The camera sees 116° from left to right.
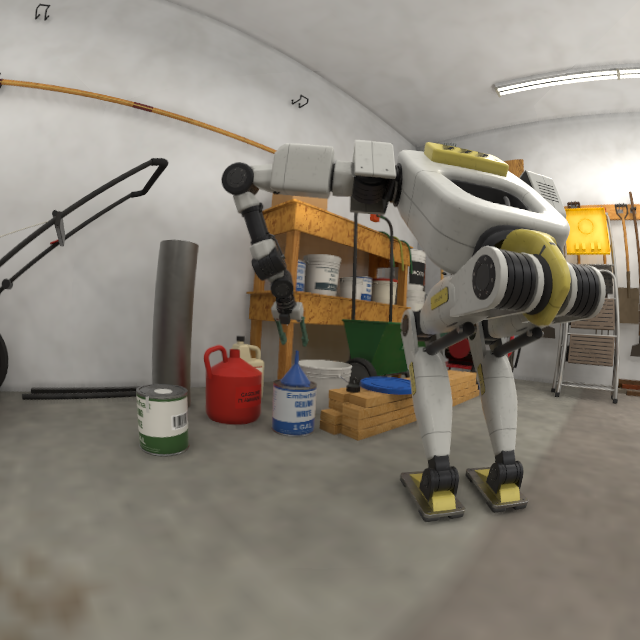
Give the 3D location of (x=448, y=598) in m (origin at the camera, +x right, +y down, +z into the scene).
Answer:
(0.209, 0.452, 0.342)

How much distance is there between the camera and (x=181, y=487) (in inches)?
25.94

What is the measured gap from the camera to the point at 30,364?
1059 mm

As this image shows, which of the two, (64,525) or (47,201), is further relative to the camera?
(47,201)

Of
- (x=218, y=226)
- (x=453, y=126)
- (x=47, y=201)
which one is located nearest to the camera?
(x=47, y=201)

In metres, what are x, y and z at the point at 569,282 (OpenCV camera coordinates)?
(0.407, -0.061, 0.402)

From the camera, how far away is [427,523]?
576 millimetres

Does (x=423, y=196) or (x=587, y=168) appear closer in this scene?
(x=423, y=196)

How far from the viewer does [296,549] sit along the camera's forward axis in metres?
0.490

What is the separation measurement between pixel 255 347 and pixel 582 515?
1519 mm

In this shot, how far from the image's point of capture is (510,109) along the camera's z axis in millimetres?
2212

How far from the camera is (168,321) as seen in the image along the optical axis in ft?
4.050

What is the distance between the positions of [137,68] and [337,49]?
5.036 feet

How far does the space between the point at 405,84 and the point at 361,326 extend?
7.519ft

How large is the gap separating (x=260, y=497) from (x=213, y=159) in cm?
180.9

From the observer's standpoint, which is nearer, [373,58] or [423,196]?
[423,196]

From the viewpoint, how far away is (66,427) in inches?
32.41

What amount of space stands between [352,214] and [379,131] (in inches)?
44.66

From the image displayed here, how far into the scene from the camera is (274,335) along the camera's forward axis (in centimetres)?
208.8

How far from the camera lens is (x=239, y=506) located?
2.039 ft

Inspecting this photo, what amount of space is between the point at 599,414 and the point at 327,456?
62.64 inches

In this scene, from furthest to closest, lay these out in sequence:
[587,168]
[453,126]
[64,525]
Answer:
[453,126], [587,168], [64,525]

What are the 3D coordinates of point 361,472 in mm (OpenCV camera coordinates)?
(121, 445, 846)
